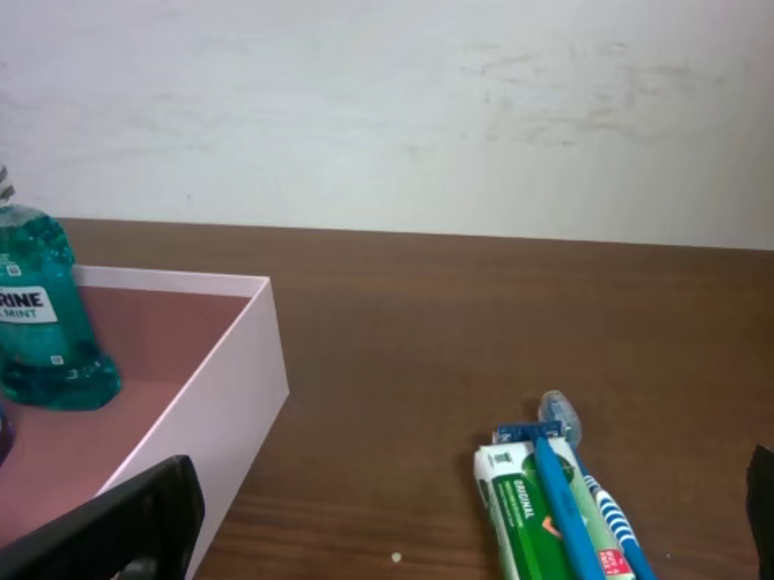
(1) Need depth of the teal mouthwash bottle @ (5,251) from the camera. Measure in centimeters. Number only.
Solution: 28.5
(2) From the wrist camera, does the blue toothbrush @ (558,411) show up left or right of the gripper?
Solution: right
(3) Which way, and how far, should the hand shift sideways to be centered on the teal mouthwash bottle @ (5,251)? Measure in centimeters. Number only. Positive means right.
Solution: -24.6
(4) How far must you still advance to be level with the blue toothbrush @ (558,411)? Measure in centimeters. Number only.
Solution: 19.5
